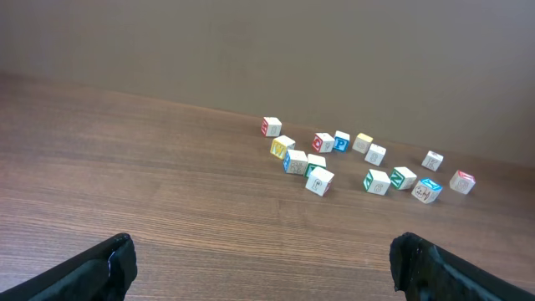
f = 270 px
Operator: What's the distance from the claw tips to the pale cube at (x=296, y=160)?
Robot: 348 millimeters
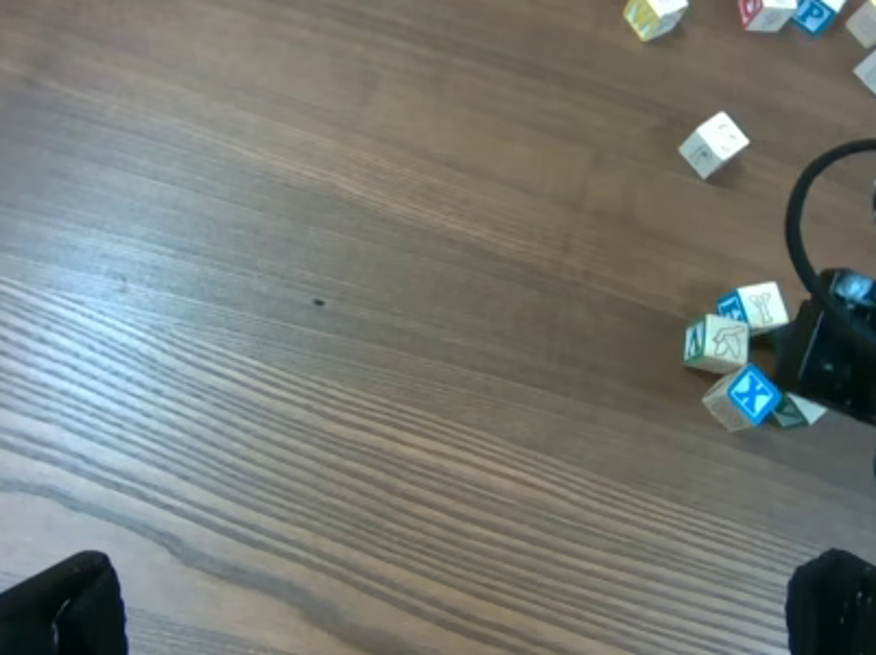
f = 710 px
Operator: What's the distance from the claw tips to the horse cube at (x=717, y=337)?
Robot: 395 millimeters
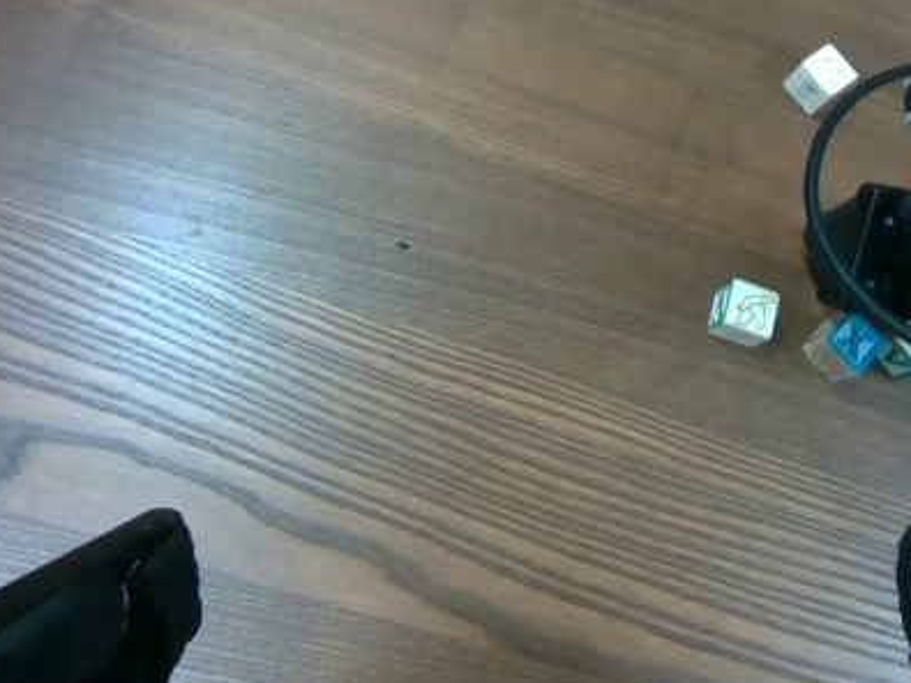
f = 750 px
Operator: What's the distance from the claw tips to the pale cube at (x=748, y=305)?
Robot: 363 millimeters
